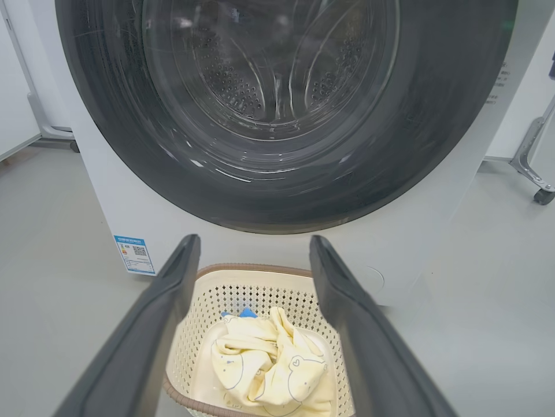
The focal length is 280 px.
depth of the washing machine door @ (x=116, y=145)
Give it in millimetres. About 382mm.
Is the blue label sticker @ (x=134, y=255) less than 400mm out from the lens? no
What is the Euclidean distance between the basket @ (x=255, y=286) and the caster @ (x=543, y=196), in millimetres? Around 1019mm.
Say how far the washing machine door @ (x=116, y=145) is from the blue label sticker @ (x=134, y=255). Give it in millimetres. My estimate is 269mm.
Which object lies further away from the lens, the caster @ (x=543, y=196) or the basket @ (x=255, y=286)? That's the caster.
Distance from the spot at pixel (x=59, y=353) to the spot at pixel (x=41, y=156), in millimetres? I get 932mm.
